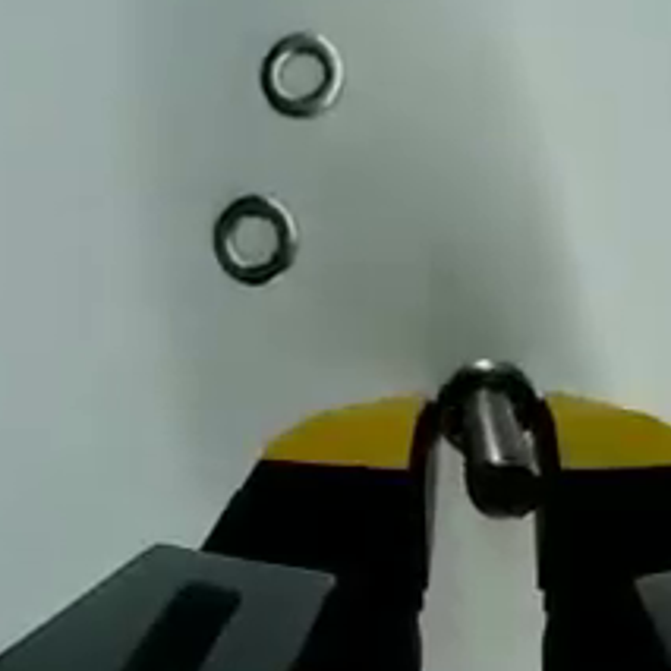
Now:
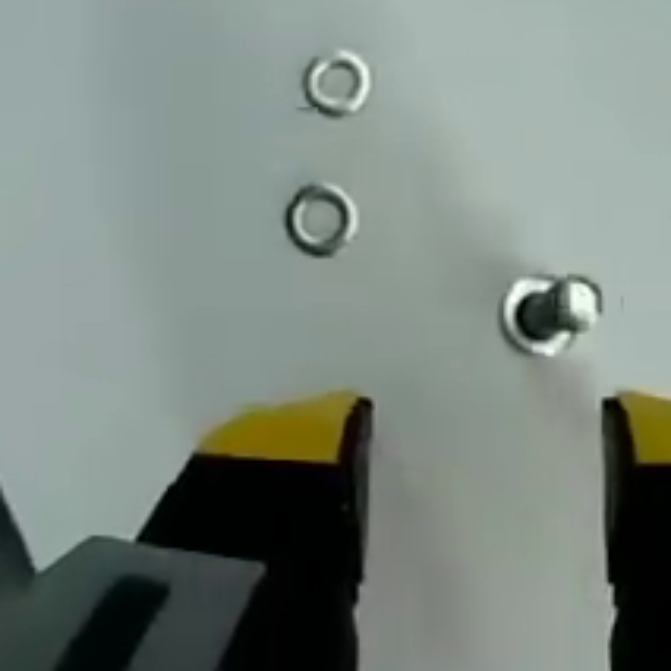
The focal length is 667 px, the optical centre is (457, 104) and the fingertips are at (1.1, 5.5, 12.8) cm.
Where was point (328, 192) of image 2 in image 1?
[269, 207]
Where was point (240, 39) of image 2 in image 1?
[203, 1]
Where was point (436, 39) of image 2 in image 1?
[430, 36]
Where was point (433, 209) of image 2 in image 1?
[387, 249]
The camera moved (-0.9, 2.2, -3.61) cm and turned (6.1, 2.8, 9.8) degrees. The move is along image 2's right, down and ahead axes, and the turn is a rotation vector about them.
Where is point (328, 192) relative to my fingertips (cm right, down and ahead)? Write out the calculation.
Same point in image 1: (269, 207)
Lens distortion: small
With the camera's turn undone = (269, 207) rotated by (-6.1, -2.8, -9.8) degrees = (256, 318)
Shift in y = 318 - 192 = 126 px
Pixels from centre = 318 - 104 = 214 px
Depth = (focal length * move down - pixels from centre * move ahead) / shift = (667 * 2.2 - 214 * (-3.61)) / 126 = (1467.4 - (-772.54)) / 126 = 2239.94 / 126 = 17.8 cm
Right of the camera = (x - centre x) * depth / focal length = (328 - 457) * 17.8 / 667 = -3.4 cm
Down from the camera = (y - centre y) * depth / focal length = (192 - 104) * 17.8 / 667 = 2.3 cm
From the fingertips = (right, down, depth) - fingertips = (-3.4, 2.3, 17.8) - (1.1, 5.5, 12.8) = (-4.5, -3.2, 5.0) cm
Would closing now pinch that exact spot? no
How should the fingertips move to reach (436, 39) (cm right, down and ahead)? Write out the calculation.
Same point in image 1: (430, 36)
Lens distortion: small
With the camera's turn undone = (430, 36) rotated by (-6.1, -2.8, -9.8) degrees = (392, 115)
Shift in y = 115 - 39 = 76 px
Pixels from centre = 115 - 104 = 11 px
Depth = (focal length * move down - pixels from centre * move ahead) / shift = (667 * 2.2 - 11 * (-3.61)) / 76 = (1467.4 - (-39.71)) / 76 = 1507.11 / 76 = 19.8 cm
Right of the camera = (x - centre x) * depth / focal length = (436 - 457) * 19.8 / 667 = -0.6 cm
Down from the camera = (y - centre y) * depth / focal length = (39 - 104) * 19.8 / 667 = -1.9 cm
From the fingertips = (right, down, depth) - fingertips = (-0.6, -1.9, 19.8) - (1.1, 5.5, 12.8) = (-1.7, -7.4, 7.0) cm
Would closing now pinch that exact spot? no
